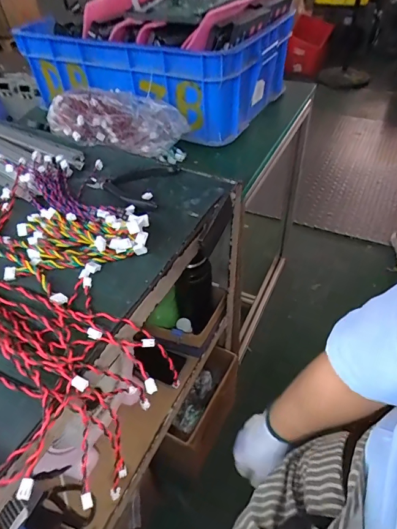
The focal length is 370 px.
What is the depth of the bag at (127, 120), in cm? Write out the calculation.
Opposite edges: (50, 104), (188, 131)
Real span parallel to the image plane ~ 28.8 cm
Span in pixels = sqrt((188 - 50)**2 + (131 - 104)**2) = 141 px
Depth = focal length * real span / span in pixels = 370 * 28.8 / 141 = 75.6 cm
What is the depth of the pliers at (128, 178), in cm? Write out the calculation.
Opposite edges: (83, 182), (179, 172)
Real span parallel to the image plane ~ 16.2 cm
Span in pixels = sqrt((179 - 83)**2 + (182 - 172)**2) = 97 px
Depth = focal length * real span / span in pixels = 370 * 16.2 / 97 = 61.8 cm
